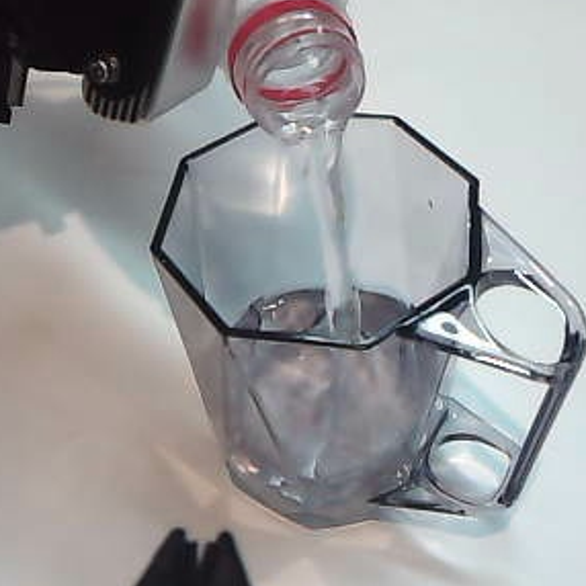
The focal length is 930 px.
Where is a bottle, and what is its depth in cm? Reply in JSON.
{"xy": [291, 58], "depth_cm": 22.5}
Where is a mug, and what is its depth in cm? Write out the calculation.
Location: (337, 427)
Endpoints: (195, 379), (535, 260)
Apparent size = √((535 − 195)² + (379 − 260)²) = 360 px
Actual size ≈ 8.9 cm
Distance from the camera = focal length × actual size ÷ apparent size = 930 × 8.9 ÷ 360 = 23.0 cm
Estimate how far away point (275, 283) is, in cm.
28.5
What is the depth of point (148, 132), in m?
0.399
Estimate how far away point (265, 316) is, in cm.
28.5
